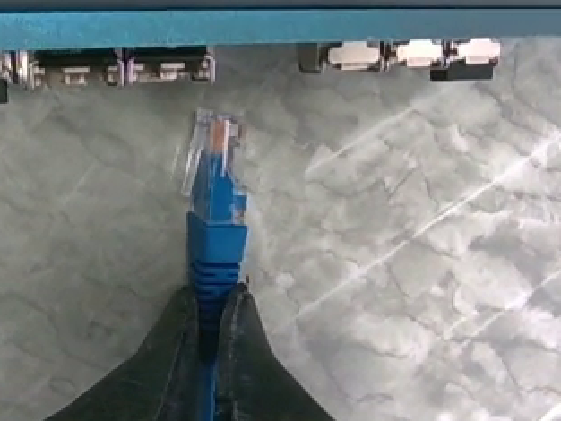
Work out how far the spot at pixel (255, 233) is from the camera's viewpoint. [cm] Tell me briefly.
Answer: Depth: 15.5 cm.
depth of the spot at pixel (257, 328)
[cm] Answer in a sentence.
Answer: I'd estimate 12.0 cm.
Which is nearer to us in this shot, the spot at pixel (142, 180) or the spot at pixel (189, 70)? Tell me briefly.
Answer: The spot at pixel (189, 70).
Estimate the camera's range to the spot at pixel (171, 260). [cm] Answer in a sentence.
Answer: That's 14.7 cm.
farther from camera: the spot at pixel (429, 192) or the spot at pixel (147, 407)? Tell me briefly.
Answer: Looks like the spot at pixel (429, 192).
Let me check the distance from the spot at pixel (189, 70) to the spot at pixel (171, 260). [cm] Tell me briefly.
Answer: About 5.2 cm, straight-line.
